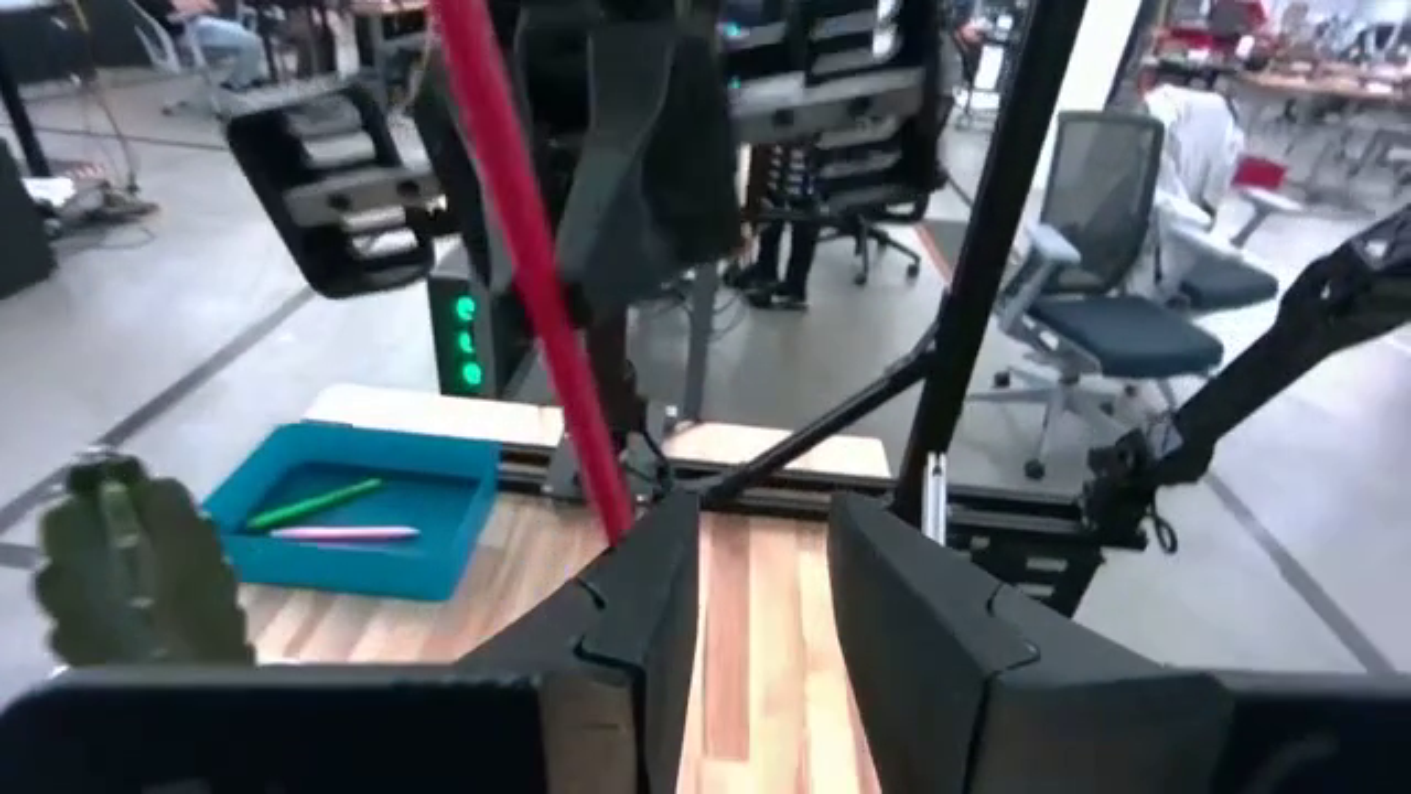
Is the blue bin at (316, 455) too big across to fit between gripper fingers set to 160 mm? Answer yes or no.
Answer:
Yes.
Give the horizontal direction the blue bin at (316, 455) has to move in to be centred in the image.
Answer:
Right.
